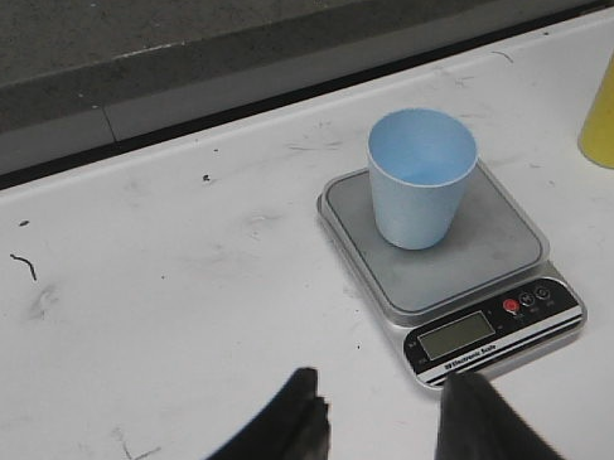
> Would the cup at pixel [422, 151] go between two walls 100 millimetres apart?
Yes.
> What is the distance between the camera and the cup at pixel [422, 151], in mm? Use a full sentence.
The cup at pixel [422, 151] has a depth from the camera of 455 millimetres.
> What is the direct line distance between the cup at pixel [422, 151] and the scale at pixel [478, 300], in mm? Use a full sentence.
distance from the cup at pixel [422, 151] to the scale at pixel [478, 300] is roughly 118 millimetres
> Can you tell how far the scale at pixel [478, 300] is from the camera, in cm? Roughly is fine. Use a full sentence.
The scale at pixel [478, 300] appears at a camera distance of 46 centimetres.
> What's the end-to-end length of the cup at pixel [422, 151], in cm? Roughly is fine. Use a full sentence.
The actual length of the cup at pixel [422, 151] is close to 10 centimetres.
